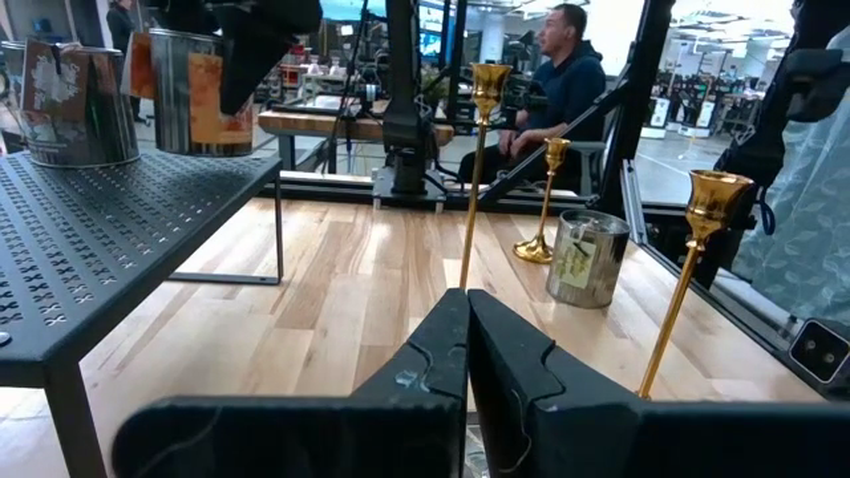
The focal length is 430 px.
Q: How long is the metal tin near (591, 239) at its longest point? Use a full sentence.
A: Taking its longest dimension, the metal tin near (591, 239) measures about 11.4 centimeters.
Q: Work out whether the brass candle stick holder near (719, 187) or the metal tin near (591, 239) is the more distant one. Use a full sentence.
A: Of the brass candle stick holder near (719, 187) and the metal tin near (591, 239), the one sitting further away is the metal tin.
Q: Edge to edge, how wide is the metal tin near (591, 239)? Use a full sentence.
A: The real-world width of the metal tin near (591, 239) is close to 7.5 centimeters.
